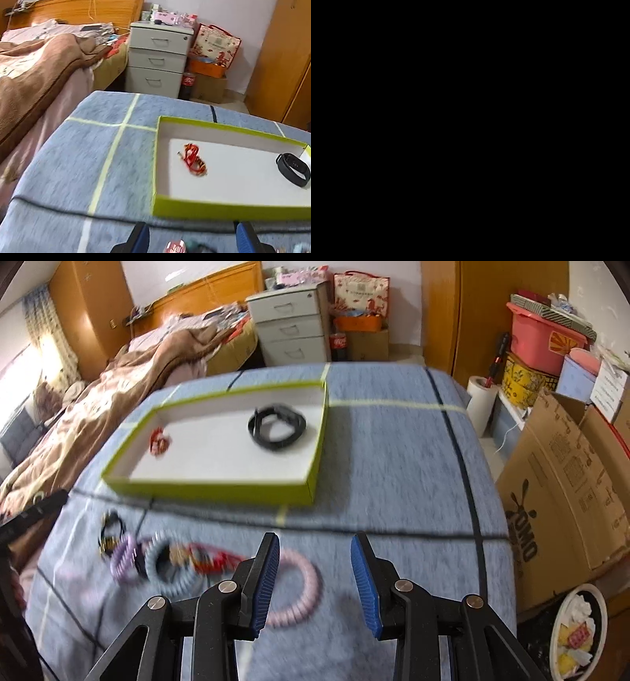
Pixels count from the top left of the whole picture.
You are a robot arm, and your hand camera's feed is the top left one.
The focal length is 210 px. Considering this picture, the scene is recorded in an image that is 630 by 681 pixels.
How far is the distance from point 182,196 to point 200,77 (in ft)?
4.82

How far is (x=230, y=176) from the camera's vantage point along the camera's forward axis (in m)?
0.25

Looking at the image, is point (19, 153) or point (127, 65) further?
point (127, 65)

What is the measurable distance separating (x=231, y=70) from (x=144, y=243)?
184.7 cm

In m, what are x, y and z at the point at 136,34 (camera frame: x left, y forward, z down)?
(0.142, 1.223, -0.595)

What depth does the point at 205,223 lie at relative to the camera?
18.9 centimetres

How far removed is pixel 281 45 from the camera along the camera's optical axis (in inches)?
44.98

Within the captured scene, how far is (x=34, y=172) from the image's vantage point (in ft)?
0.73

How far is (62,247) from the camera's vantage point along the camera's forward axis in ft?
0.49

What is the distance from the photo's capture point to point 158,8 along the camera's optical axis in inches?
59.31

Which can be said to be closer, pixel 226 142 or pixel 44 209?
pixel 44 209

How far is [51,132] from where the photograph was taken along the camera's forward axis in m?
0.55

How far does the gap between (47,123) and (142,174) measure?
440 millimetres

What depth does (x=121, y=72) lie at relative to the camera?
138.9cm

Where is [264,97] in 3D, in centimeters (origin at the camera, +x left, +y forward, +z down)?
(-77.2, 133.4, -24.3)

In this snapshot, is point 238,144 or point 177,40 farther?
point 177,40

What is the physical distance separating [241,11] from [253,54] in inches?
16.39
